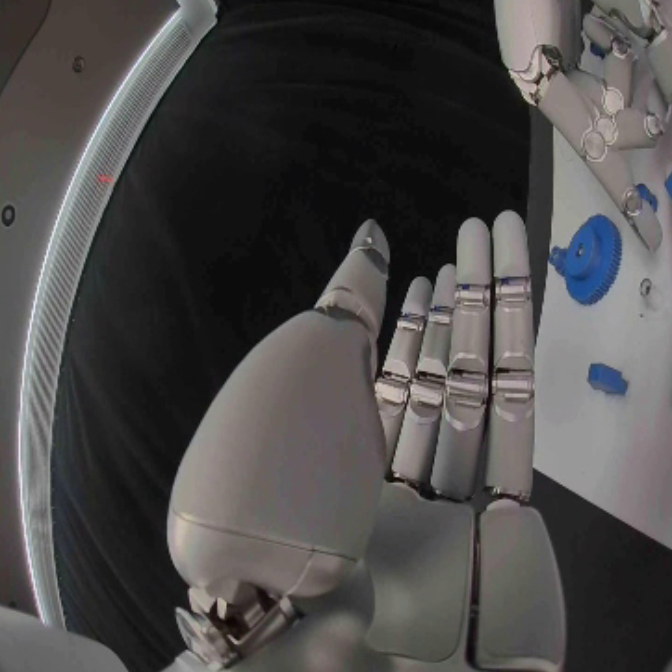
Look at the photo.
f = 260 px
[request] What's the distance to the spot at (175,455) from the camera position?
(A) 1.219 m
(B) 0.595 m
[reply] (B) 0.595 m
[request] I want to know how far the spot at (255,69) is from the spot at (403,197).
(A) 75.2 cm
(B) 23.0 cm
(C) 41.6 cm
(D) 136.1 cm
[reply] (A) 75.2 cm
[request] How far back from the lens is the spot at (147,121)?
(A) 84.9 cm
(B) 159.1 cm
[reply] (A) 84.9 cm
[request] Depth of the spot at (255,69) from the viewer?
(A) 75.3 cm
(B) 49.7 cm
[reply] (A) 75.3 cm
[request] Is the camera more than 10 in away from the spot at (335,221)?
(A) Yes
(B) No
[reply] (A) Yes
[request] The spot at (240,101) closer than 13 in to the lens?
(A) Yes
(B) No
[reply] (B) No
